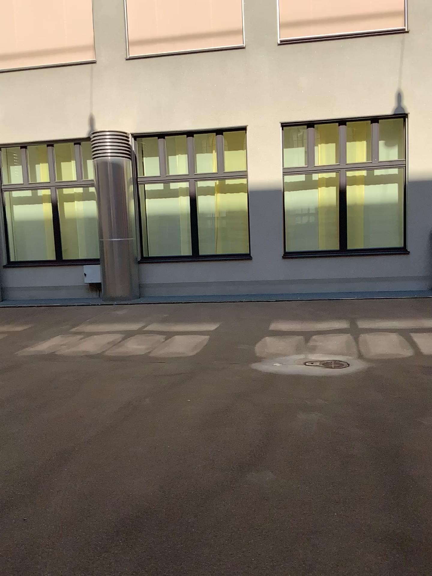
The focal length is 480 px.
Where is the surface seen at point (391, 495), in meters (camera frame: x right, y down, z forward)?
(0.93, 1.11, 2.56)

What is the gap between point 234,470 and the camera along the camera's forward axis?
114 inches

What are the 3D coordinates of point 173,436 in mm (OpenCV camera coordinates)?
(-314, 1081, 3453)

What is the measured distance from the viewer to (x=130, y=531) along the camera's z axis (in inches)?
91.2

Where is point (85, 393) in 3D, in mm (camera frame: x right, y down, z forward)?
(-1244, 1017, 4543)

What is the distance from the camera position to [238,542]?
2.19 m

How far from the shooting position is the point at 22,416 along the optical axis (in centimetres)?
400

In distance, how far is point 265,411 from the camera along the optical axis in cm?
393

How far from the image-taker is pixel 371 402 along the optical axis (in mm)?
4012

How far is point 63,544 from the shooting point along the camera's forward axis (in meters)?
2.23

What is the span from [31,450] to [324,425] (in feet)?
6.91

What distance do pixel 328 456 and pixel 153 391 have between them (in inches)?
78.8

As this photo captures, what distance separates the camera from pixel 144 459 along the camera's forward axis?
3.10 m

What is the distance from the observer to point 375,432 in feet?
11.2

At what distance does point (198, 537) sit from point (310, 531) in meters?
0.53
